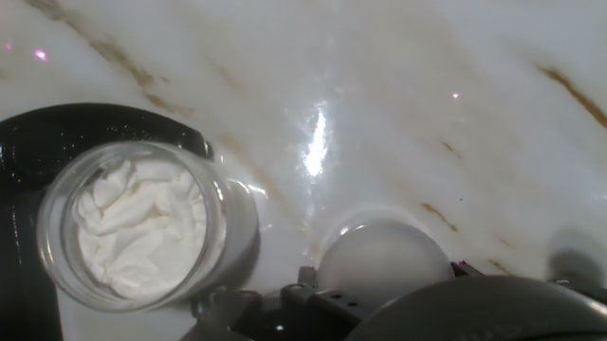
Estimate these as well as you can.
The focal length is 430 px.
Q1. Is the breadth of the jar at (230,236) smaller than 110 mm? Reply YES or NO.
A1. YES

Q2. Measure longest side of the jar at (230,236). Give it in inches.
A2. approx. 3.8 in

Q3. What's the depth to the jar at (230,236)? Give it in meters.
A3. approx. 0.176 m

